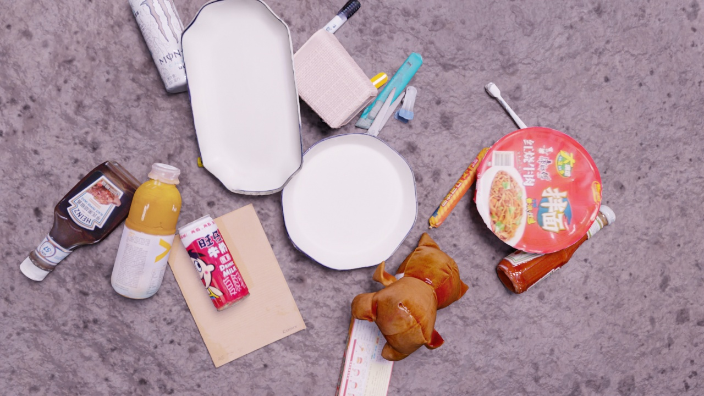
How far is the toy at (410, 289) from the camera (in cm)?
74.5
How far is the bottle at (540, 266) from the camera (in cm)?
81.1
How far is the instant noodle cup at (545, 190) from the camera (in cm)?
78.8
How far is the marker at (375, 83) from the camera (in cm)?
78.0
